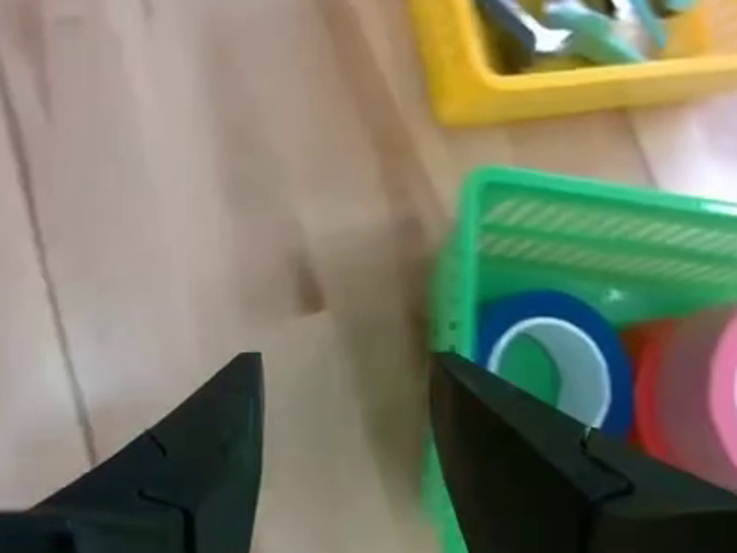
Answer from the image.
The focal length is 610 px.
Which one is closer up, point 72,21 or point 479,424?
Answer: Looking at point 72,21 and point 479,424, what sits nearer the lens is point 479,424.
Could you estimate how far point 278,85 is from the camera?
Answer: Point 278,85 has a depth from the camera of 22.1 cm.
which is deeper point 462,60 or point 736,199
Answer: In terms of distance to the camera, between point 462,60 and point 736,199 the larger belongs to point 736,199.
Depth of point 417,482 from the viewer?
Answer: The distance from the camera to point 417,482 is 21.0 cm.
distance camera point 544,60
Answer: From the viewpoint of this photo, point 544,60 is 23.3 cm away.
Q: distance between point 72,21 and point 278,85?
Answer: The 3D distance between point 72,21 and point 278,85 comes to 7.5 cm.
